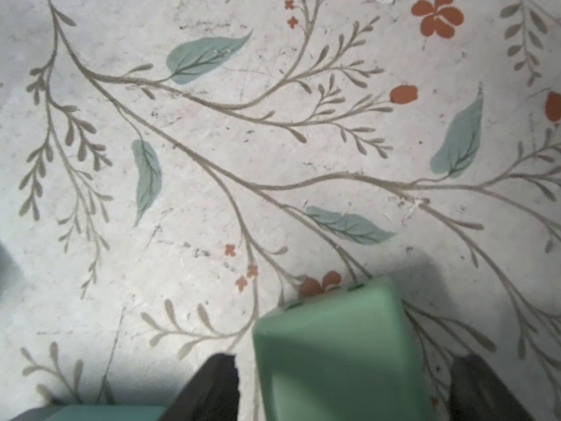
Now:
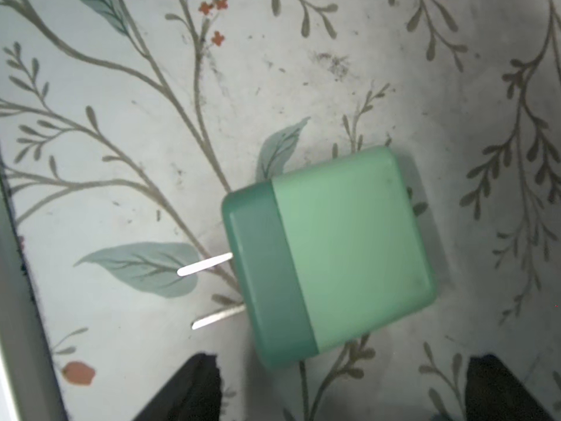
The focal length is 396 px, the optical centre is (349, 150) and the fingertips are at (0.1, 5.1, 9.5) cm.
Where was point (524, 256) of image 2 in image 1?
[87, 228]
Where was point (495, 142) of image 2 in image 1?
[35, 147]
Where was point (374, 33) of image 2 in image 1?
out of view
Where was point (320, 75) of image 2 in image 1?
out of view
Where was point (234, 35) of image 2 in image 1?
out of view
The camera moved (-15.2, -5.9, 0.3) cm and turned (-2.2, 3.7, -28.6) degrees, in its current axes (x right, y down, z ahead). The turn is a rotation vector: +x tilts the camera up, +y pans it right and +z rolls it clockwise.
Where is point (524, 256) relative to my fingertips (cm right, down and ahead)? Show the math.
Same point in image 1: (87, 228)
Lens distortion: small
Corrected for the turn = (87, 228) rotated by (2.2, -3.7, 28.6) degrees = (48, 69)
Disparity in x = 48 - 524 = -476 px
Pixels from centre = 48 - 349 = -301 px
Depth = (focal length * move right - pixels from centre * move ahead) / disparity = (396 * (-15.2) - (-301) * 0.3) / (-476) = (-6019.2 - (-90.3)) / (-476) = -5928.9 / (-476) = 12.5 cm
Right of the camera ~ 5.5 cm
Down from the camera ~ 3.1 cm
From the fingertips = (right, down, depth) - fingertips = (5.5, 3.1, 12.5) - (0.1, 5.1, 9.5) = (5.4, -2.0, 3.0) cm
Between the fingers? no
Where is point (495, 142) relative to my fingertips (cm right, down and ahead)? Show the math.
Same point in image 1: (35, 147)
Lens distortion: small
Corrected for the turn = (35, 147) rotated by (2.2, -3.7, 28.6) degrees = (36, -34)
Disparity in x = 36 - 495 = -459 px
Pixels from centre = 36 - 349 = -313 px
Depth = (focal length * move right - pixels from centre * move ahead) / disparity = (396 * (-15.2) - (-313) * 0.3) / (-459) = (-6019.2 - (-93.9)) / (-459) = -5925.3 / (-459) = 12.9 cm
Right of the camera = (x - centre x) * depth / focal length = (495 - 349) * 12.9 / 396 = 4.8 cm
Down from the camera = (y - centre y) * depth / focal length = (142 - 150) * 12.9 / 396 = -0.3 cm
From the fingertips = (right, down, depth) - fingertips = (4.8, -0.3, 12.9) - (0.1, 5.1, 9.5) = (4.7, -5.4, 3.4) cm
Between the fingers? no
